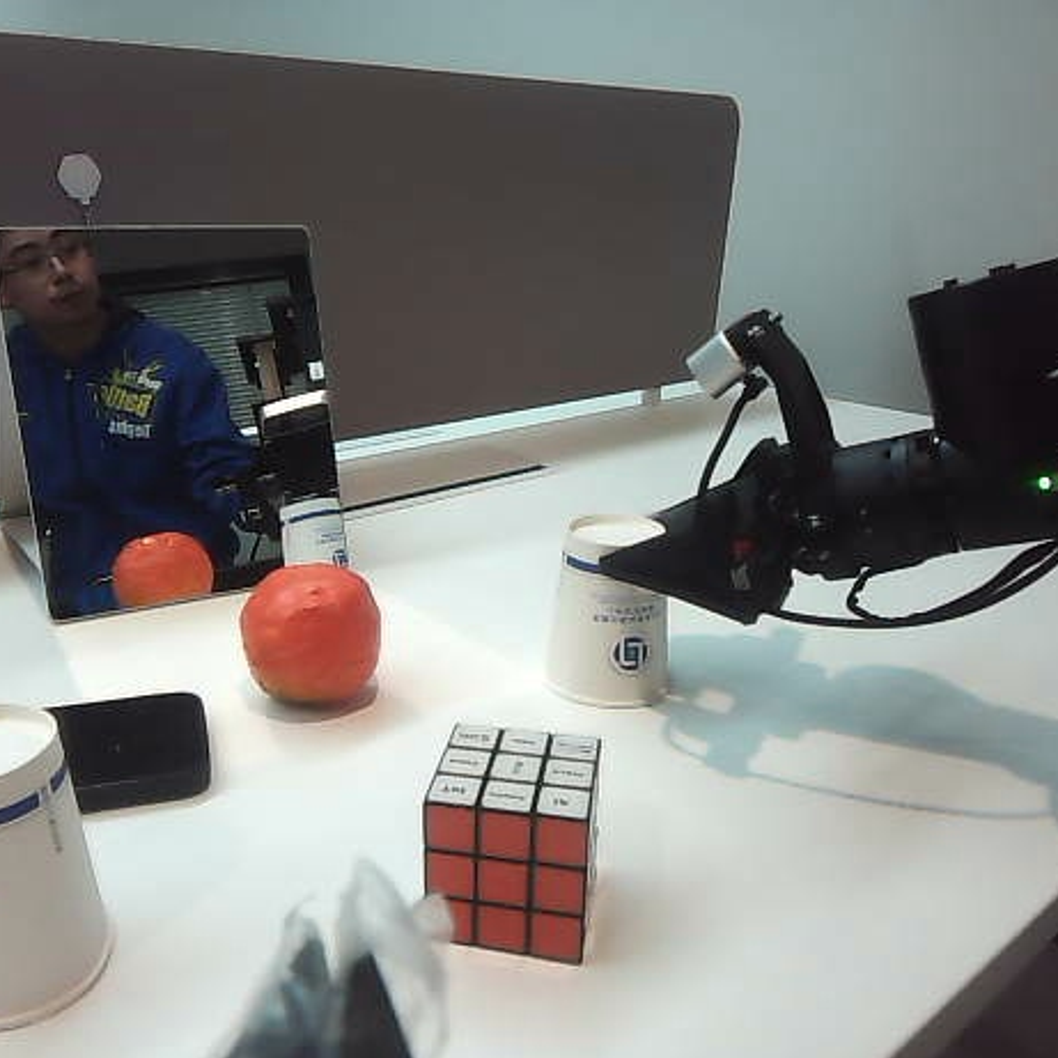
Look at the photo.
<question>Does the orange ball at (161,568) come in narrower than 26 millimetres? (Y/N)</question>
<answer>N</answer>
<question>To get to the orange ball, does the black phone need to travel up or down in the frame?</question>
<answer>up</answer>
